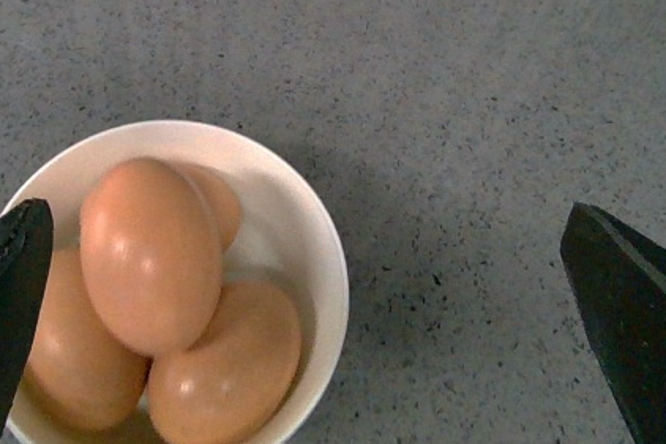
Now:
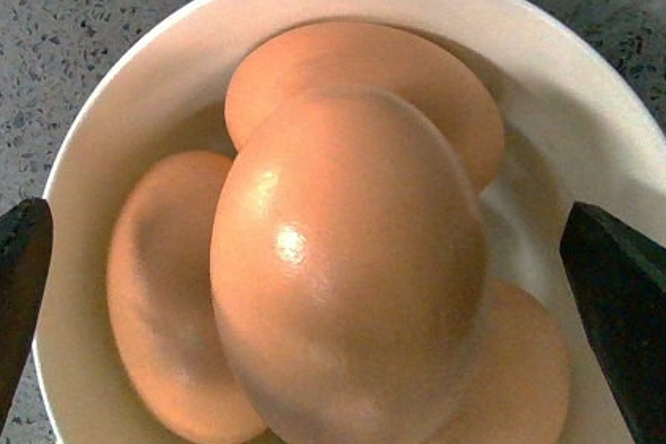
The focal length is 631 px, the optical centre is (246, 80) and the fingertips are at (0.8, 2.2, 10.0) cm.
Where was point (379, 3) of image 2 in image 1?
[162, 148]
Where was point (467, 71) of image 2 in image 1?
[216, 178]
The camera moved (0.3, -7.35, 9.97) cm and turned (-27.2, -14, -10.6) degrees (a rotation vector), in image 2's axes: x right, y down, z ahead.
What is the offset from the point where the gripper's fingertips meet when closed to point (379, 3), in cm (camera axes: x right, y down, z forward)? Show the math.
Match in image 1: (162, 148)
Lens distortion: small
With the camera's turn undone = (162, 148) rotated by (27.2, 14, 10.6) degrees = (337, -165)
Parallax in y = -165 - 3 = -168 px
Pixels from centre = -165 - 80 = -245 px
Depth = (focal length * move down - pixels from centre * move ahead) / parallax = (631 * (-7.35) - (-245) * 9.97) / (-168) = (-4637.85 - (-2442.65)) / (-168) = -2195.2 / (-168) = 13.1 cm
Right of the camera = (x - centre x) * depth / focal length = (379 - 246) * 13.1 / 631 = 2.8 cm
Down from the camera = (y - centre y) * depth / focal length = (3 - 80) * 13.1 / 631 = -1.6 cm
Offset = (right, down, depth) - fingertips = (2.8, -1.6, 13.1) - (0.8, 2.2, 10.0) = (2.0, -3.8, 3.1) cm
Between the fingers? no
